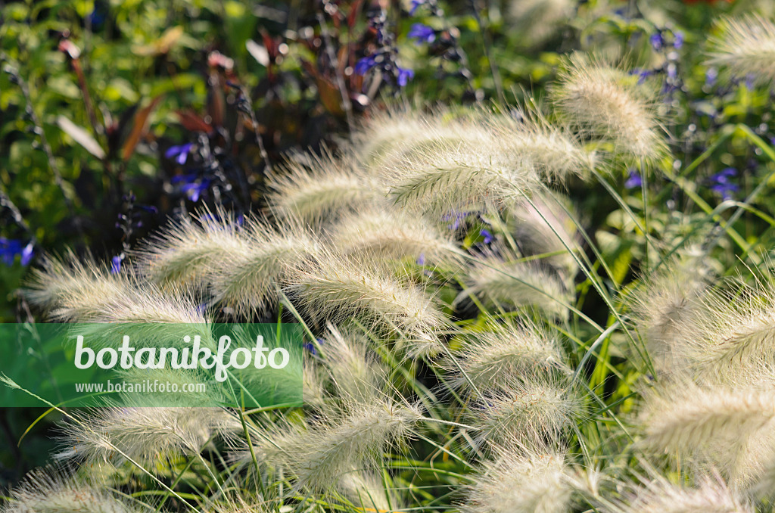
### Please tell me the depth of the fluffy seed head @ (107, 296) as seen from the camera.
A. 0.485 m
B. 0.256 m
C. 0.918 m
A

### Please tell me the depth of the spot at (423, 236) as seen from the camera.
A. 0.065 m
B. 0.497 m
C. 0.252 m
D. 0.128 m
B

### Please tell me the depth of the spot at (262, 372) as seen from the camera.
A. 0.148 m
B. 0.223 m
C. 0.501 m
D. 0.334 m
C

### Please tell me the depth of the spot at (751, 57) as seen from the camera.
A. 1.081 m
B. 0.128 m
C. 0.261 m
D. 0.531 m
D

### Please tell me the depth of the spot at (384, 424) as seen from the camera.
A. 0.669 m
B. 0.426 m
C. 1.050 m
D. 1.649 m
B

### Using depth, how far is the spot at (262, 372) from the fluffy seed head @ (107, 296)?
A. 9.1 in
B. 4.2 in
B

